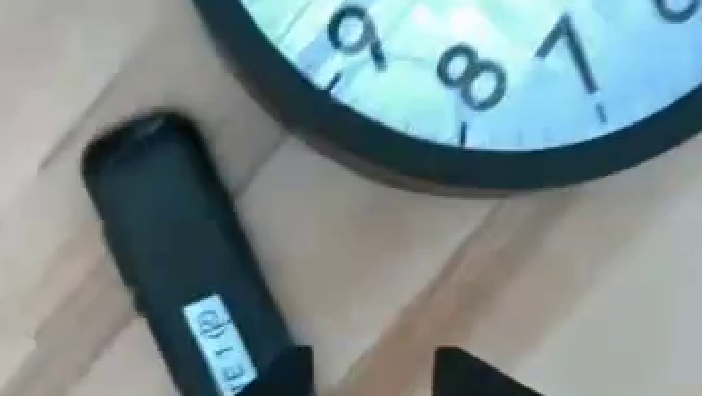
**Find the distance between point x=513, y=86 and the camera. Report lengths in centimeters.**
22.0

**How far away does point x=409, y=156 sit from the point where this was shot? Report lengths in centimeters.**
21.3

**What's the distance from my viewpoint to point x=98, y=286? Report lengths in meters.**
0.244

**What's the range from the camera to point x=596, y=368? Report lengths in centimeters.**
25.9

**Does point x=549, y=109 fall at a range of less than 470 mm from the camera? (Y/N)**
Y.

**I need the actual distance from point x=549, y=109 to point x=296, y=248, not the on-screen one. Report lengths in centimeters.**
10.2

